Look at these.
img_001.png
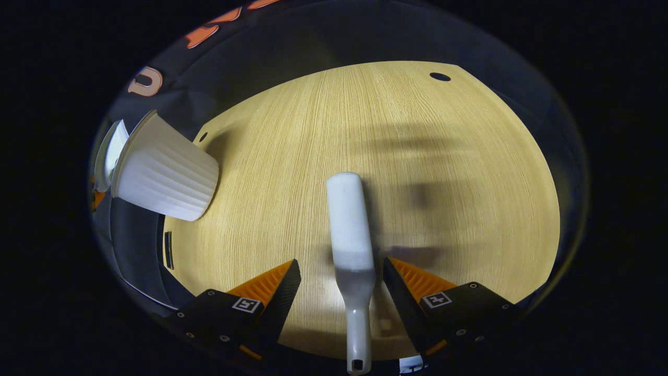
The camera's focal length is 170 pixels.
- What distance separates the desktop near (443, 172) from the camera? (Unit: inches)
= 6.0
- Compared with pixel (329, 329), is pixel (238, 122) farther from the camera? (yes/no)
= Yes.
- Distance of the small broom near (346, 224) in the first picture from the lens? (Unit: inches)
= 5.4
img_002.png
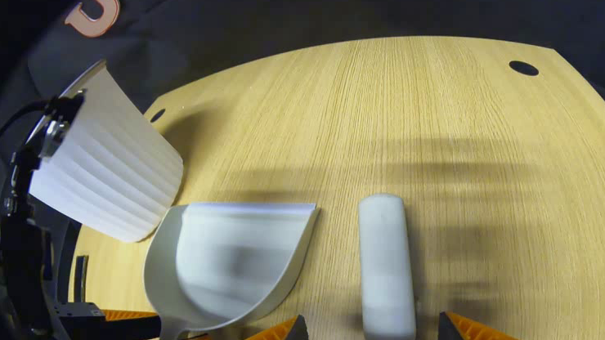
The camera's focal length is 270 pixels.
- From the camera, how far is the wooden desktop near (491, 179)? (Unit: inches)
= 7.1
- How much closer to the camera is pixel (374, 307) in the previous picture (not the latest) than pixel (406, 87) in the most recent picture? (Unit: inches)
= 6.1
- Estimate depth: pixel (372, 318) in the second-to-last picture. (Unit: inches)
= 5.1
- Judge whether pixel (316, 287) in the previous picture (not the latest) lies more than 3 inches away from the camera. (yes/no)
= Yes.
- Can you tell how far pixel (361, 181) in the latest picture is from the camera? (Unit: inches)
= 8.7
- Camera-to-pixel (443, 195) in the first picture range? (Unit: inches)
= 5.7
